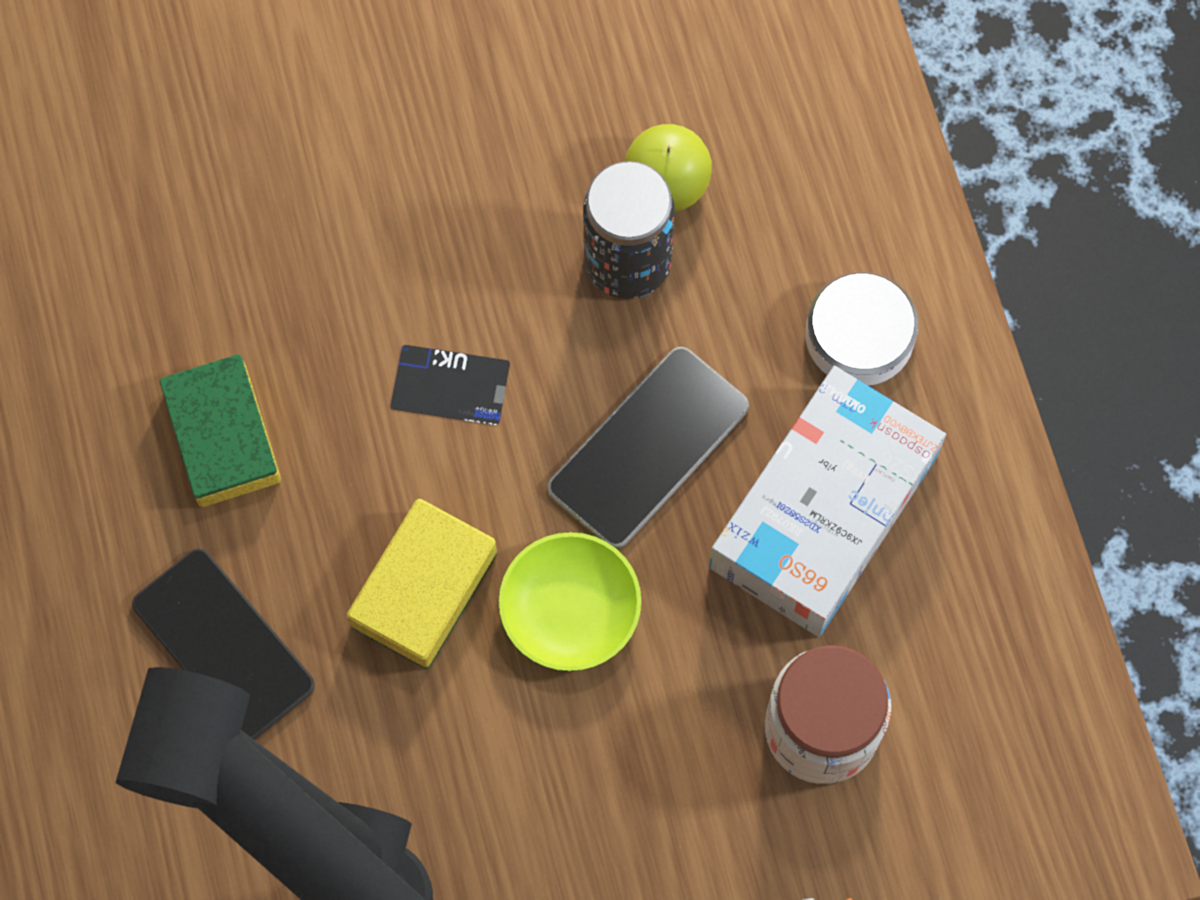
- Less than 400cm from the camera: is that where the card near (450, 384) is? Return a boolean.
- true
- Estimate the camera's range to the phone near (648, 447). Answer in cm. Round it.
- 199cm
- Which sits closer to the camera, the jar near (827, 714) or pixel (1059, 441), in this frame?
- the jar near (827, 714)
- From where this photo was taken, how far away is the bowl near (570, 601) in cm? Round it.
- 195cm
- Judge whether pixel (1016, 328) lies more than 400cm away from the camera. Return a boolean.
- false
